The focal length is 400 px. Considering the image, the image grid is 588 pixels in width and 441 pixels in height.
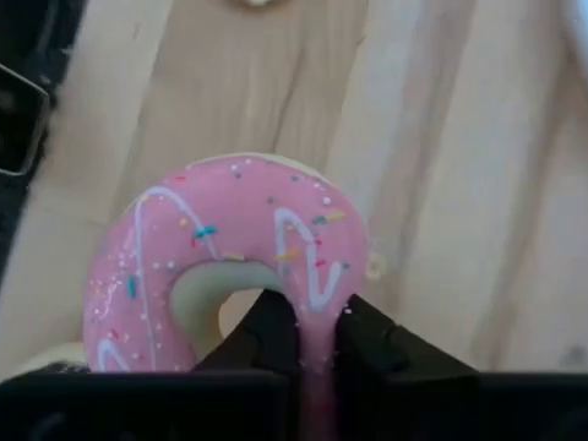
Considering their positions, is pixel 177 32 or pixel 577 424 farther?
pixel 177 32

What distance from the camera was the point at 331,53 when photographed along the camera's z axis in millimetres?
176

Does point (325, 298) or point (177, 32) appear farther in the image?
point (177, 32)

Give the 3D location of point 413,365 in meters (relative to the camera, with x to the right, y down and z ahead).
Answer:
(0.018, 0.022, 0.061)

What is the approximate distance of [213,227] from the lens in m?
0.087

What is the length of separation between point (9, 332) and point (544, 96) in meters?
0.258

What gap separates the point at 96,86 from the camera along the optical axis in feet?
0.584

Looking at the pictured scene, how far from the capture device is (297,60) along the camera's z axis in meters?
0.176

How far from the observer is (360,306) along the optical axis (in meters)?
0.085

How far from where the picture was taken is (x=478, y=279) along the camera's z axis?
169mm

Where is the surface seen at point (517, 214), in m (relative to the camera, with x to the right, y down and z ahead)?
(0.092, -0.002, 0.170)

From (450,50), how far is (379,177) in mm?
62

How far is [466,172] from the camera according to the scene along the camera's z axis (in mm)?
171

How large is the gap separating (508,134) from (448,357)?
0.451ft

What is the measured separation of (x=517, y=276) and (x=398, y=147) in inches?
2.82

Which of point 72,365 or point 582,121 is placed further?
point 582,121

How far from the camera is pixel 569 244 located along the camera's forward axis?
6.64 inches

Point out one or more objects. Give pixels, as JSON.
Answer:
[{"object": "pink donut", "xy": [228, 262]}]
